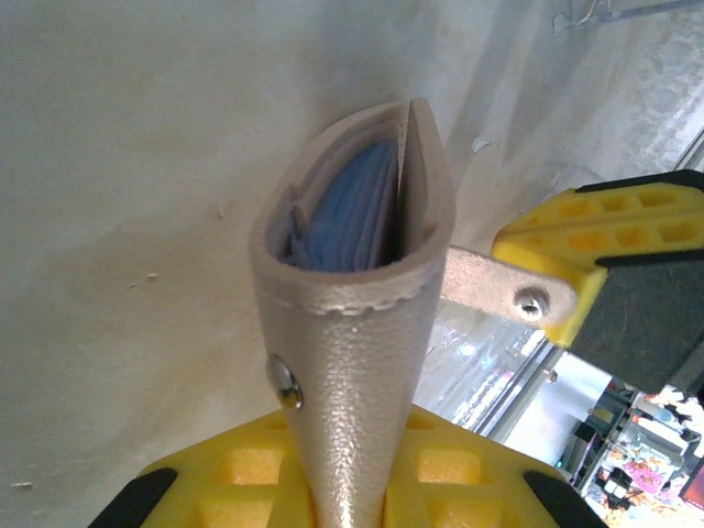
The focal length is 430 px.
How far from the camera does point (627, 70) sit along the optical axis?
21.5cm

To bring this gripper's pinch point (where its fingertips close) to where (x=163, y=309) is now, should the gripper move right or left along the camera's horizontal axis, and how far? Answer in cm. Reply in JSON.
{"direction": "left", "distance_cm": 3.5}

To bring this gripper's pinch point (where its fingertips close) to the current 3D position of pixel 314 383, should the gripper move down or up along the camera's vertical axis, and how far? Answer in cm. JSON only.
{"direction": "up", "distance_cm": 2.1}

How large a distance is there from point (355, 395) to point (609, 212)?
0.132 metres

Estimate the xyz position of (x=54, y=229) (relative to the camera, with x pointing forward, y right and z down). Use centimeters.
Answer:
(6.3, -4.3, -0.6)

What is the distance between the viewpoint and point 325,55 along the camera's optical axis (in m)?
0.085

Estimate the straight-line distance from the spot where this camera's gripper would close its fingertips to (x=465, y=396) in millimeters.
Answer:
162

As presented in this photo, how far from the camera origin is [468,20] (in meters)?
0.111

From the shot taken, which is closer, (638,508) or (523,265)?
(523,265)

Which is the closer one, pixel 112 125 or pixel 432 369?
pixel 112 125

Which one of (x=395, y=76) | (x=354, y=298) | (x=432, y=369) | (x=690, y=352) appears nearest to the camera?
(x=354, y=298)

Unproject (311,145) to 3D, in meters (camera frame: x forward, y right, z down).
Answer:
(0.087, -0.007, -0.025)

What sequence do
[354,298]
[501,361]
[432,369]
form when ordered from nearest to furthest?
1. [354,298]
2. [432,369]
3. [501,361]

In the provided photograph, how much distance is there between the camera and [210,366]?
96mm

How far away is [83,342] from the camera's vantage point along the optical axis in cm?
7.3

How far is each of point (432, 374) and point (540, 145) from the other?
0.106 metres

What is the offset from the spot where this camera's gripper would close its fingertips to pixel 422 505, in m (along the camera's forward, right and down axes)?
(-0.037, 0.009, -0.003)

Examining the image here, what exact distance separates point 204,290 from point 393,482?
5.1 centimetres

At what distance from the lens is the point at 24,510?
0.078 m

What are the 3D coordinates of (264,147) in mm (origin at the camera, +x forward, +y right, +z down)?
(84, -15, -23)

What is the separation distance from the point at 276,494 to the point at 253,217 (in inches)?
2.03

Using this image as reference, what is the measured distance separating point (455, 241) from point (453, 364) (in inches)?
2.98

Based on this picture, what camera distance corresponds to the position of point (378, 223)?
0.246 feet

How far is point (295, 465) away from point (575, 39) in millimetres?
176

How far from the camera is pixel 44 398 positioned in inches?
2.84

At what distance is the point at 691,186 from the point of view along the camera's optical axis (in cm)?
14.2
